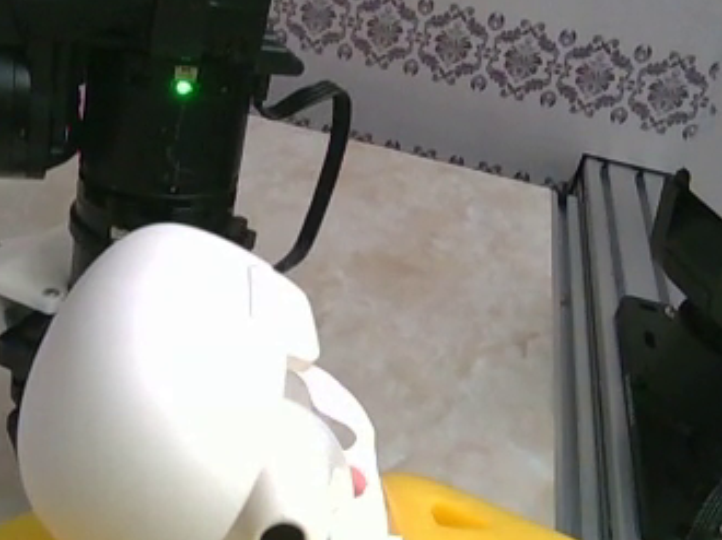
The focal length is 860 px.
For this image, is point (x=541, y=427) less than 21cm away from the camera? No
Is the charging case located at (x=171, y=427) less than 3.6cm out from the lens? No
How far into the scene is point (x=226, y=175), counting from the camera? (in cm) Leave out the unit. 28.7
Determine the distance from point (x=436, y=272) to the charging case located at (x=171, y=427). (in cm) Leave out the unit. 52.4
